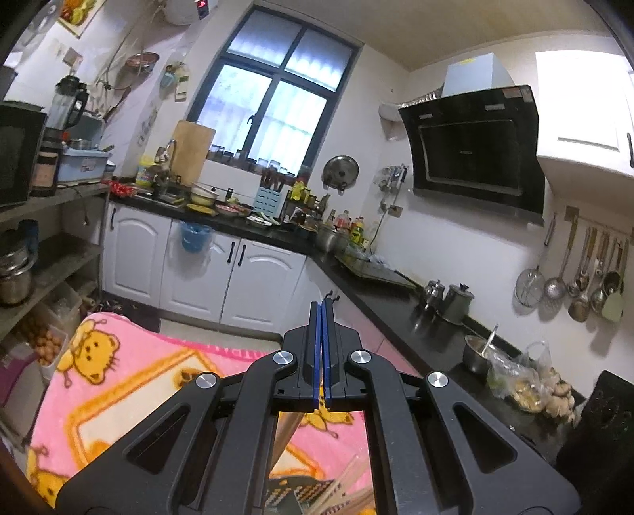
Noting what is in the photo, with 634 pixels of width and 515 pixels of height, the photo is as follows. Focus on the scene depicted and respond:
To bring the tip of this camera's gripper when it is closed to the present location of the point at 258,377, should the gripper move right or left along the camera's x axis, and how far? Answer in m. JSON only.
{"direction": "left", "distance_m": 0.019}

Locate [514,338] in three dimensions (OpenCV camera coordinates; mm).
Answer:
(839, 364, 736)

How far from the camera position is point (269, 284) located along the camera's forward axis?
1.454 meters

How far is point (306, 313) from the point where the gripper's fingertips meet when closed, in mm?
1212

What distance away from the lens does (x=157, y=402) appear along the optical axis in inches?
13.26

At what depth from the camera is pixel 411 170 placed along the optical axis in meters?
1.635

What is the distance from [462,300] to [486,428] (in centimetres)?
109.0

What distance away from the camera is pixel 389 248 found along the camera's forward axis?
167.0 centimetres

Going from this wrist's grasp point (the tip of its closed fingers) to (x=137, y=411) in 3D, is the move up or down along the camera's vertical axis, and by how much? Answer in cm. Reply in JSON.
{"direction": "down", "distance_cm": 26.4}

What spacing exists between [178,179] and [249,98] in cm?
88.4

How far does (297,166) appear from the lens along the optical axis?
6.374 feet

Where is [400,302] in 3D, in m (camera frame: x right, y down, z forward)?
(0.365, 0.217, 1.011)

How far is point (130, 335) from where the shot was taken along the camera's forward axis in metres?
0.455

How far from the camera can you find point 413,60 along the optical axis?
164.8 cm

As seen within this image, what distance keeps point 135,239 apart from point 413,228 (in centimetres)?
170.8

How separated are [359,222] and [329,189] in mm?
376

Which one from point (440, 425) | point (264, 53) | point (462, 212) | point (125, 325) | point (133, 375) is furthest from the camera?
point (264, 53)

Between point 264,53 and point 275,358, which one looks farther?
point 264,53

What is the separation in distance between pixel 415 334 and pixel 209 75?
87.58 inches

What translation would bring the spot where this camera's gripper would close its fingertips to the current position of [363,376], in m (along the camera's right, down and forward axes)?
(0.016, 0.007, -0.056)

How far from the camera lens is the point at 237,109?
167.7cm

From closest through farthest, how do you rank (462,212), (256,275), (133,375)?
(133,375)
(462,212)
(256,275)

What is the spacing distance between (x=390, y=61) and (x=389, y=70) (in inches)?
4.70

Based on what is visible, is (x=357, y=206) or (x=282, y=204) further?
(x=357, y=206)

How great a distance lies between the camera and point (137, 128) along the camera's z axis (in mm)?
1140

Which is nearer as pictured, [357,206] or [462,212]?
[462,212]

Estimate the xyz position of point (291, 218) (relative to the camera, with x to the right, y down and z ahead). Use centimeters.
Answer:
(-19.6, -26.0, 183.6)
